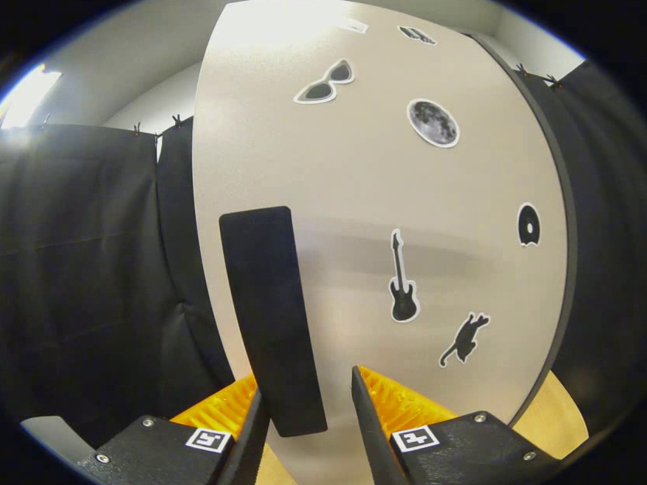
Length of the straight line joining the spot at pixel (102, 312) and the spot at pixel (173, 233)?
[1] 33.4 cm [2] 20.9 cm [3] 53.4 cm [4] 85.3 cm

3

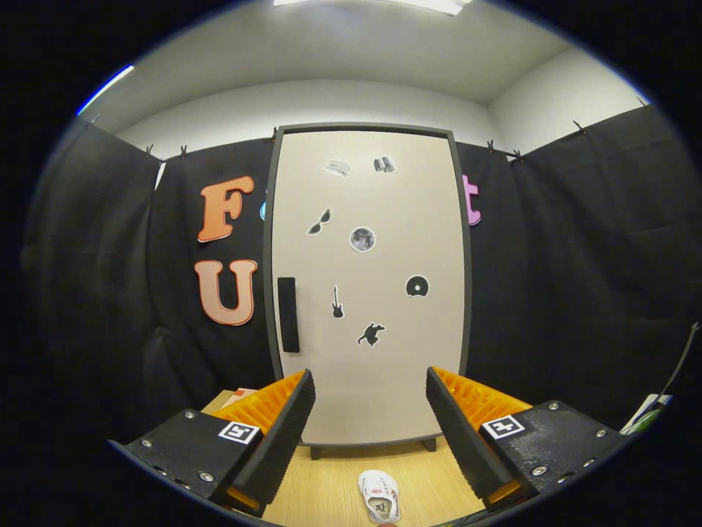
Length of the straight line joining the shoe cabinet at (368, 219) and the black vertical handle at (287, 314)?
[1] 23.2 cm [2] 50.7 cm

1

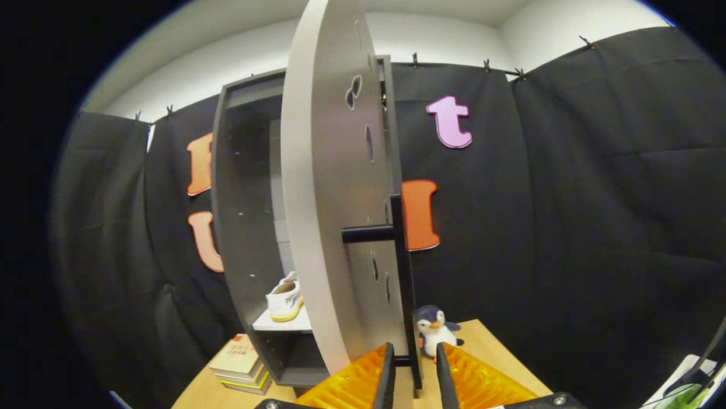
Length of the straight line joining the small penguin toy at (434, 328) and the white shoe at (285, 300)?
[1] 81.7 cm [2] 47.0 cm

2

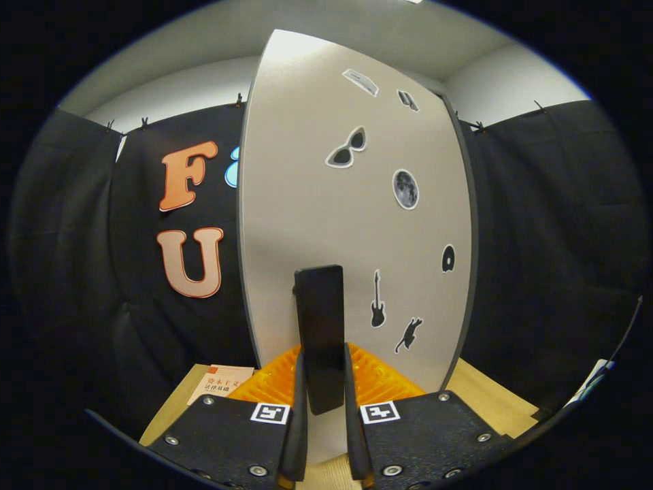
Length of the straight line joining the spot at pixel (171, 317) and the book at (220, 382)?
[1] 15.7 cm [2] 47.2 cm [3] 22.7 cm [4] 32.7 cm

2

